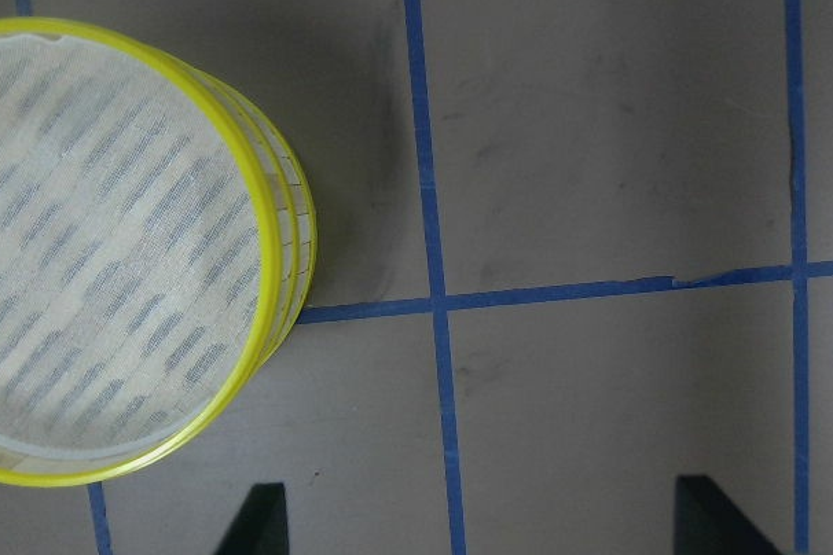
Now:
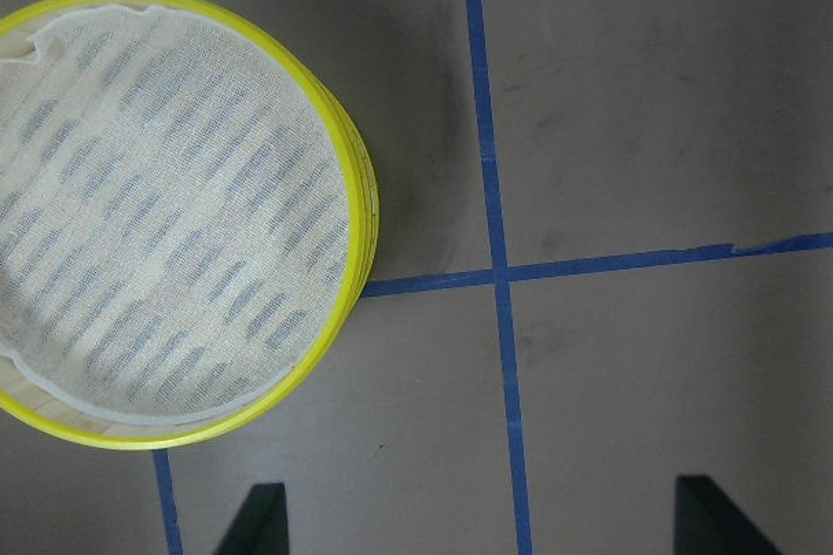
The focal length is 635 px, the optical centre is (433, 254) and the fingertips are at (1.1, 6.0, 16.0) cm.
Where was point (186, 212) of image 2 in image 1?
[104, 243]
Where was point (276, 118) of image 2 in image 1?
[196, 150]
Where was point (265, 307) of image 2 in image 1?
[185, 340]
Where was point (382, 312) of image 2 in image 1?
[319, 339]
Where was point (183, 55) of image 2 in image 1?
[102, 85]
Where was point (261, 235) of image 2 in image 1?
[181, 268]
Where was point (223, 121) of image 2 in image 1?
[142, 152]
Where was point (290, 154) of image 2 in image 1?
[210, 186]
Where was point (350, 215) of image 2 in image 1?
[263, 252]
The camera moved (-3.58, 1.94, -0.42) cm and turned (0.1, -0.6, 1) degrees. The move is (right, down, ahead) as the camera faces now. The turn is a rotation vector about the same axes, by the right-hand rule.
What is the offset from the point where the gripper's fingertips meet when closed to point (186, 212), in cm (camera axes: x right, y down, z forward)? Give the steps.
In image 1: (104, 243)
Lens distortion: small
Corrected for the turn = (104, 243) rotated by (-0.1, 0.6, -1) degrees = (112, 250)
Disparity in x = 112 - 186 = -74 px
Pixels from centre = 112 - 433 = -321 px
Depth = (focal length * move right - pixels from centre * move ahead) / disparity = (635 * (-3.58) - (-321) * (-0.42)) / (-74) = (-2273.3 - 134.82) / (-74) = -2408.12 / (-74) = 32.5 cm
Right of the camera = (x - centre x) * depth / focal length = (186 - 433) * 32.5 / 635 = -12.6 cm
Down from the camera = (y - centre y) * depth / focal length = (212 - 254) * 32.5 / 635 = -2.1 cm
Offset = (right, down, depth) - fingertips = (-12.6, -2.1, 32.5) - (1.1, 6.0, 16.0) = (-13.7, -8.1, 16.5) cm
Between the fingers? no
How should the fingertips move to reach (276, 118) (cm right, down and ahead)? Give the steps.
In image 1: (196, 150)
Lens distortion: small
Corrected for the turn = (196, 150) rotated by (-0.1, 0.6, -1) degrees = (202, 156)
Disparity in x = 202 - 276 = -74 px
Pixels from centre = 202 - 433 = -231 px
Depth = (focal length * move right - pixels from centre * move ahead) / disparity = (635 * (-3.58) - (-231) * (-0.42)) / (-74) = (-2273.3 - 97.02) / (-74) = -2370.32 / (-74) = 32.0 cm
Right of the camera = (x - centre x) * depth / focal length = (276 - 433) * 32.0 / 635 = -7.9 cm
Down from the camera = (y - centre y) * depth / focal length = (118 - 254) * 32.0 / 635 = -6.9 cm
Offset = (right, down, depth) - fingertips = (-7.9, -6.9, 32.0) - (1.1, 6.0, 16.0) = (-9.0, -12.9, 16.0) cm
Between the fingers? no
